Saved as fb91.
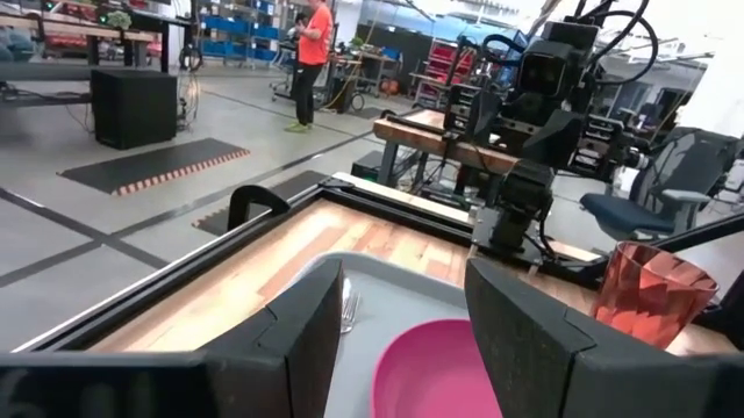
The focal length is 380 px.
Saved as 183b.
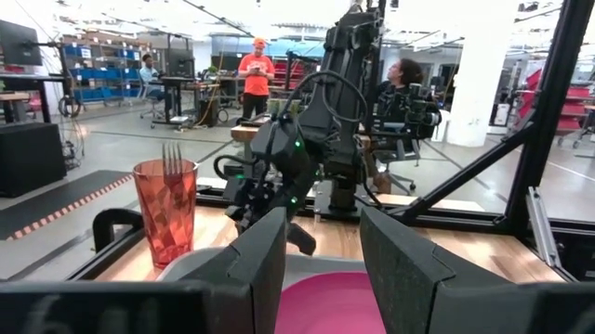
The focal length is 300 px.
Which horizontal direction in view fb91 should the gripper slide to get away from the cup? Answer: Left.
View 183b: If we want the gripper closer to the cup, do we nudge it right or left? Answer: Left.
